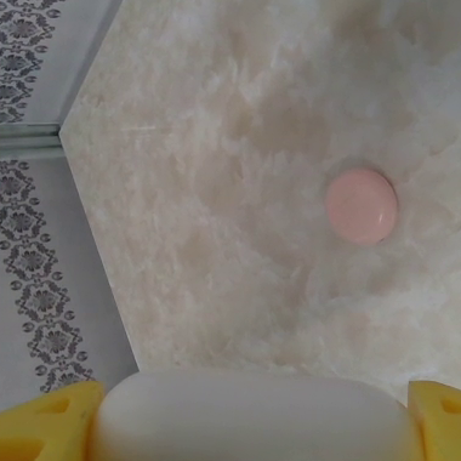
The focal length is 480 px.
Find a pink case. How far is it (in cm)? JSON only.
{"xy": [362, 205], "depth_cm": 29.3}
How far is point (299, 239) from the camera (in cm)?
36.4
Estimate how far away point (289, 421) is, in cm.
7.3
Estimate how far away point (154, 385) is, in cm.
8.0
